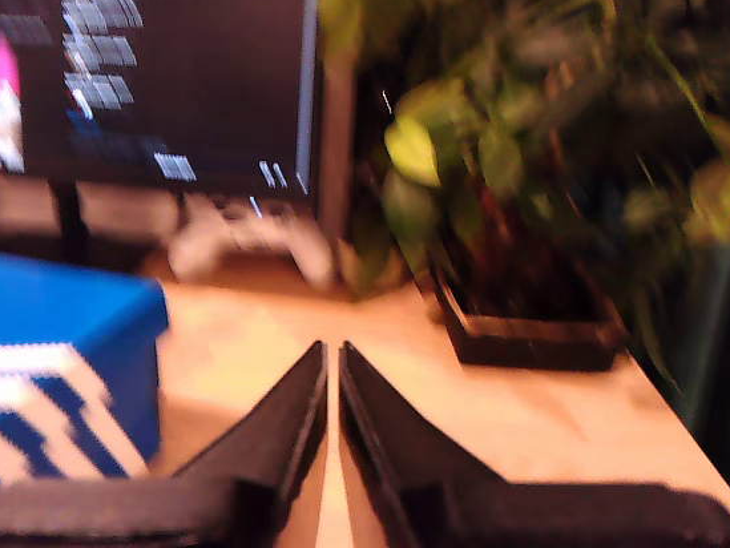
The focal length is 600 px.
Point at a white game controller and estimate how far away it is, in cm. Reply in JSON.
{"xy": [228, 228], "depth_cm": 60.5}
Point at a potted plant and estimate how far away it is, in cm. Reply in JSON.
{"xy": [549, 169], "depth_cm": 41.7}
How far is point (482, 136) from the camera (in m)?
0.404
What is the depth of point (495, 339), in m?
0.457
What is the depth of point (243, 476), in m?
0.079
